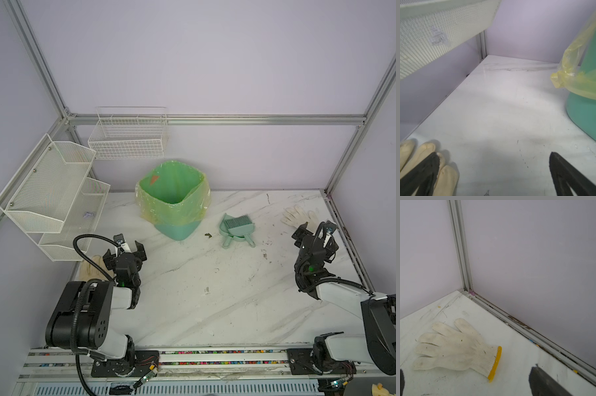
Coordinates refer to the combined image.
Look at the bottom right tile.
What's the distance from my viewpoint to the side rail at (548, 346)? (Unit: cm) ~32.7 centimetres
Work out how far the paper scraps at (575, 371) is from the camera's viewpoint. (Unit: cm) ~28.5 centimetres
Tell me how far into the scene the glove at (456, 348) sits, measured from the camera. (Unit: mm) ~298 millimetres
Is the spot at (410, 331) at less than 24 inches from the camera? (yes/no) yes
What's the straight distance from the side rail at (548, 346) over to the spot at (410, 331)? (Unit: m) ~0.358 metres
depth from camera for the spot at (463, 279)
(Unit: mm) ~542 millimetres
